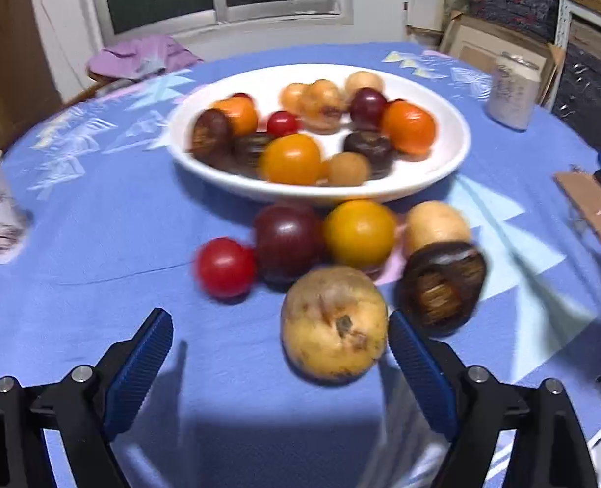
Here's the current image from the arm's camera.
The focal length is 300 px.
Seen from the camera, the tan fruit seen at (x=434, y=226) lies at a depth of 14.6 cm.
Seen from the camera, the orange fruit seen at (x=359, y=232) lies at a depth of 14.0 cm.
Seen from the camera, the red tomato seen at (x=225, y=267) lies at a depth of 13.8 cm.
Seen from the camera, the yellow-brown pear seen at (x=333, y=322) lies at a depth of 10.7 cm.
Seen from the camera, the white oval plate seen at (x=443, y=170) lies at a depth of 16.5 cm.
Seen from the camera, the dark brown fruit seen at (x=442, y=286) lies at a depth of 12.2 cm.
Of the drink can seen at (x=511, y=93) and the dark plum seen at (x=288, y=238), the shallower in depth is the dark plum.
